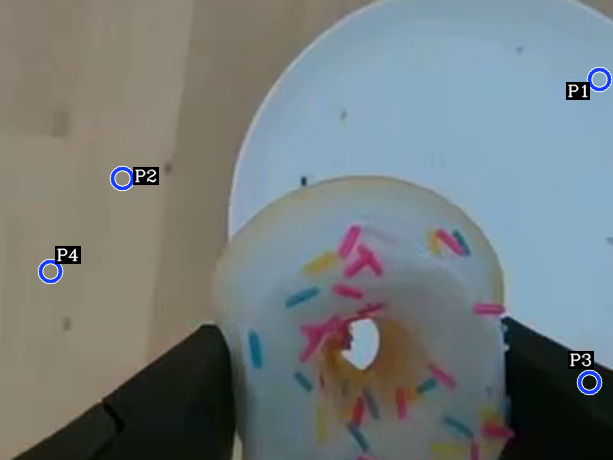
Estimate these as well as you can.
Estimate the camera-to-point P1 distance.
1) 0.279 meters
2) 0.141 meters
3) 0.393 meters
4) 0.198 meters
1)
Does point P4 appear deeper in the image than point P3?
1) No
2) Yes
2)
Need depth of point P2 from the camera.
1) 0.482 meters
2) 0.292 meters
2)
